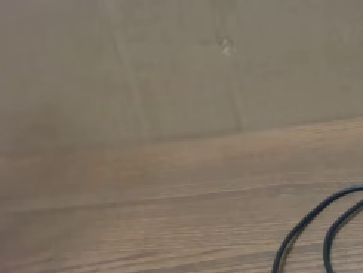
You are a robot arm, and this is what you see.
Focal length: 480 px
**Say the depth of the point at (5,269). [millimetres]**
512 millimetres.

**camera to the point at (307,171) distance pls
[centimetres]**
51.1 centimetres.

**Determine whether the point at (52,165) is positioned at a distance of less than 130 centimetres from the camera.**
Yes.

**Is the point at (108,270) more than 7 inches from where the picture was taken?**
Yes.

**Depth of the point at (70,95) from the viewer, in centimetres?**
73.4 centimetres.

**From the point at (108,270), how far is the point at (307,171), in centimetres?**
22.3 centimetres.

